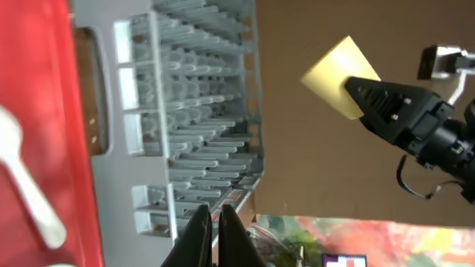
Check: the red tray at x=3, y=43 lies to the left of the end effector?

yes

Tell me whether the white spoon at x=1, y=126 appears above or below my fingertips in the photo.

above

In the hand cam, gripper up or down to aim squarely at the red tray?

up

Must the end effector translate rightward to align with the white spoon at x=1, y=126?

no

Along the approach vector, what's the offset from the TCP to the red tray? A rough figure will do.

~18 cm

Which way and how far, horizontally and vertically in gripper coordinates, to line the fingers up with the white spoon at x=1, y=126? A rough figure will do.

left 18 cm; down 4 cm

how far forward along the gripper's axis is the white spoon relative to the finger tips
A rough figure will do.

~14 cm

